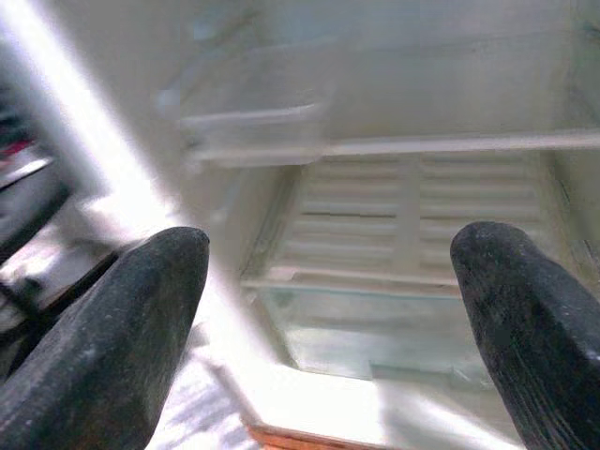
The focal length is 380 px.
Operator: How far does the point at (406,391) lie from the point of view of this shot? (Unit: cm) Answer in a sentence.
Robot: The distance from the camera to the point at (406,391) is 49.9cm.
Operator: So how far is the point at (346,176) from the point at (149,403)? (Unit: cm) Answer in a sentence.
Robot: The point at (346,176) and the point at (149,403) sit about 43.6cm from each other.
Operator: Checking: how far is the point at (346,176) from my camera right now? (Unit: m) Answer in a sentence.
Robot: The camera sees the point at (346,176) at a depth of 0.487m.
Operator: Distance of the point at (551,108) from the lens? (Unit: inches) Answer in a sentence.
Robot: The point at (551,108) appears at a camera distance of 17.7in.
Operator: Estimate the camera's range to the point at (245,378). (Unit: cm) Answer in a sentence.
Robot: The distance from the camera to the point at (245,378) is 44.3cm.
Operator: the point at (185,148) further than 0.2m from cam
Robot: yep
